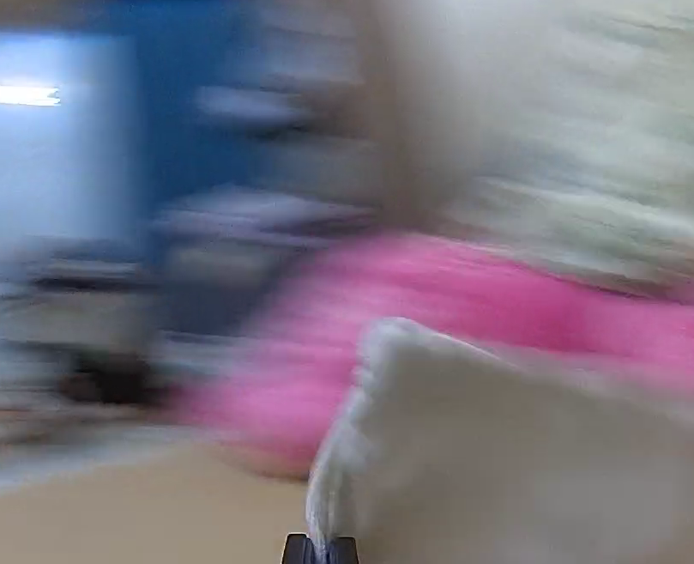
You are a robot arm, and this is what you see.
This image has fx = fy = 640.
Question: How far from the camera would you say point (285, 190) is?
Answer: approx. 2147mm

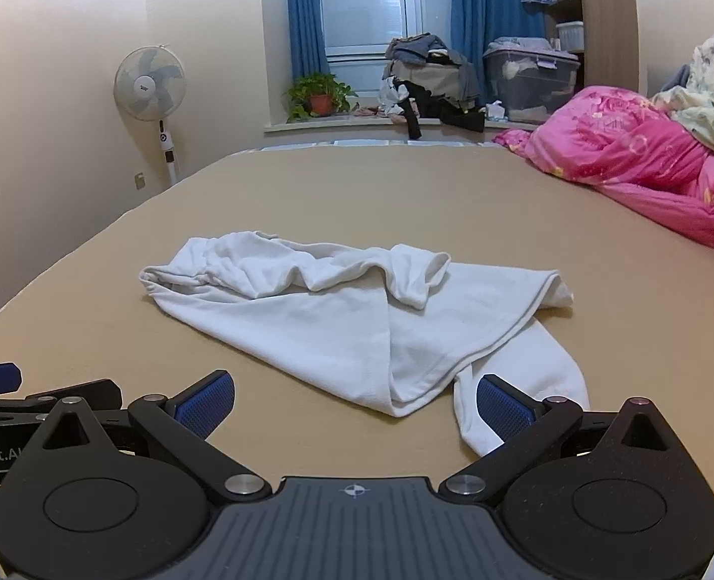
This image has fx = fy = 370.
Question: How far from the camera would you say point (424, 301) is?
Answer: approx. 359mm

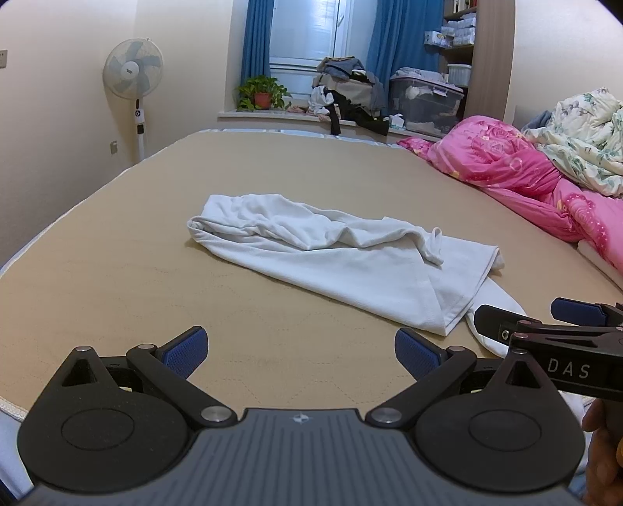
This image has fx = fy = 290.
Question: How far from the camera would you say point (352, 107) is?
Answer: approx. 1916mm

